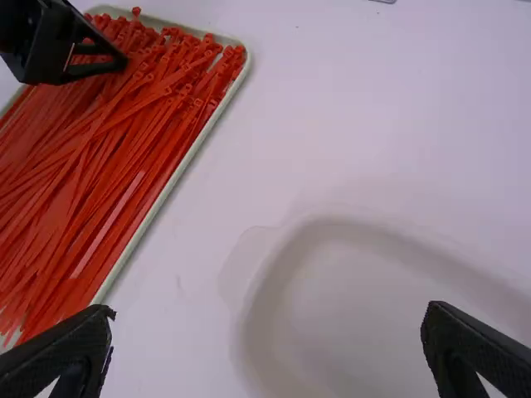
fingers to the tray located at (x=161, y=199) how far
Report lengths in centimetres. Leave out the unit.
23
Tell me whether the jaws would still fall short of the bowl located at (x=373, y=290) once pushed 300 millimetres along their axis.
Nope
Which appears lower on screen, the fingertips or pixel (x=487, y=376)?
Pixel (x=487, y=376)
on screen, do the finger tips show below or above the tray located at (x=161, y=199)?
Below
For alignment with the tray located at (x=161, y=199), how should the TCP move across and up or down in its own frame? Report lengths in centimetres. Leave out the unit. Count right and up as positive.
(-10, -5)
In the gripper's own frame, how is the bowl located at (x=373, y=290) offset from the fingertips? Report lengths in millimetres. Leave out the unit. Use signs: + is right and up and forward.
(+78, -91, +118)
